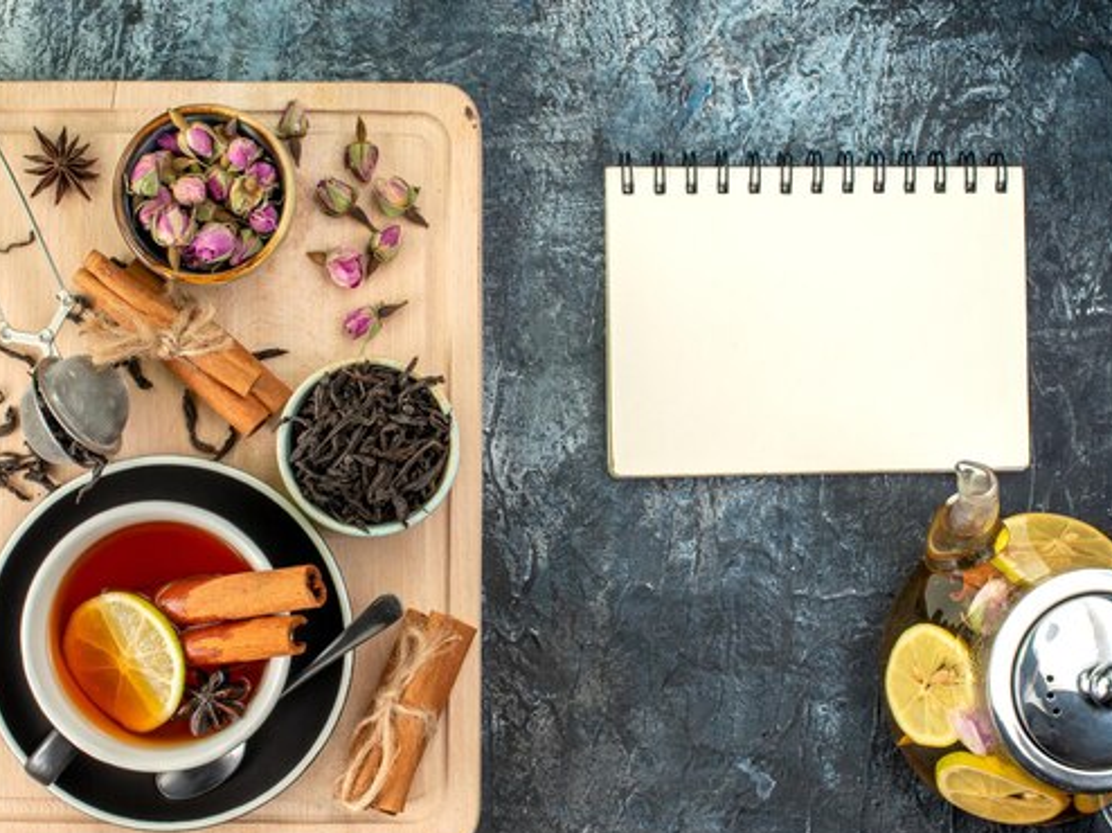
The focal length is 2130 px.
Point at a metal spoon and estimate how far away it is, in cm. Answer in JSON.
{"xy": [325, 658], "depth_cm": 89.2}
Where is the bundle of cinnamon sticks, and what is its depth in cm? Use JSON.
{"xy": [196, 372], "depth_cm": 91.3}
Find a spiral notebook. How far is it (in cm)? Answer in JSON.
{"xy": [813, 318], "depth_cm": 101.9}
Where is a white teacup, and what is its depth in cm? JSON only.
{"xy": [50, 667], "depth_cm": 87.0}
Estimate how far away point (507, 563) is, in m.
1.02
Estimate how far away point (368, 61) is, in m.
1.01
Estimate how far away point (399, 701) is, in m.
0.91
